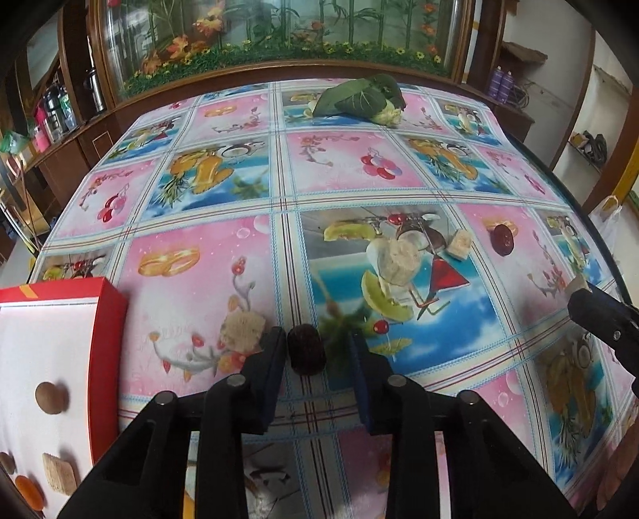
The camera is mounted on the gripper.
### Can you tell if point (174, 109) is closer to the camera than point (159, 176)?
No

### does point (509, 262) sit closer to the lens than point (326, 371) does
No

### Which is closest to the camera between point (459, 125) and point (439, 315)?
Point (439, 315)

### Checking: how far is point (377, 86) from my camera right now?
Roughly 26.5 centimeters

